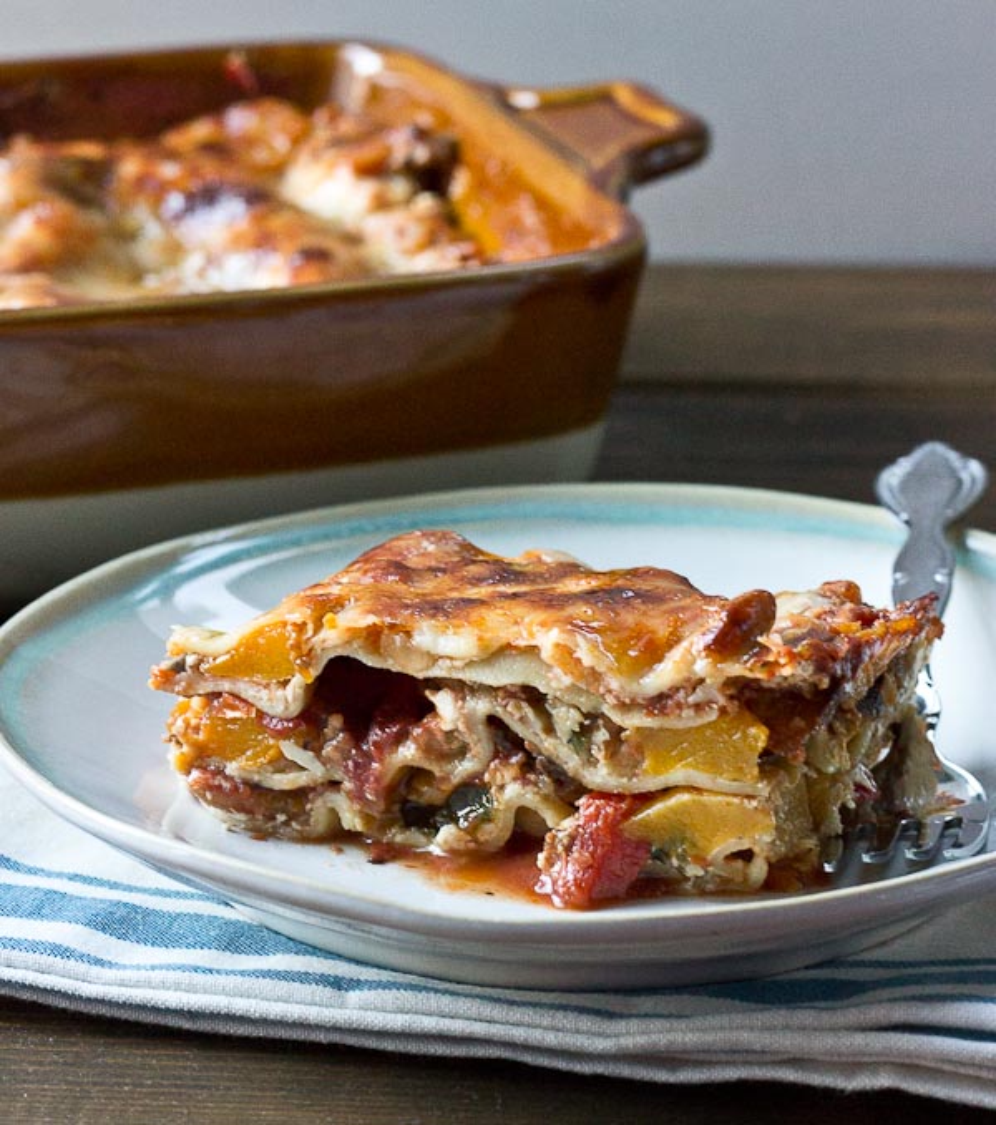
Quick one: depth of the ornate fork handle at pixel (928, 515)? Answer in mm.
496 millimeters

Determine whether the lasagna slice at pixel (556, 717) is located at a distance greater than 200 millimeters from the camera.
yes

Estimate the distance between the camera and the baking dish handle at pixel (613, 130). Answer in mm.
634 millimeters

Distance between the silver fork at pixel (917, 574) and the lasagna slice at pixel (556, 717) please
Answer in mm.
96 millimeters

Could you estimate how far the silver fork at pixel (917, 574) is from the camera? Answer in mm.
482 millimeters

distance camera the surface at (113, 709)
Answer in mm.
457 millimeters

how far between the surface at (689, 714) and the ornate fork handle at pixel (928, 515)
Answer in mm.
111 millimeters

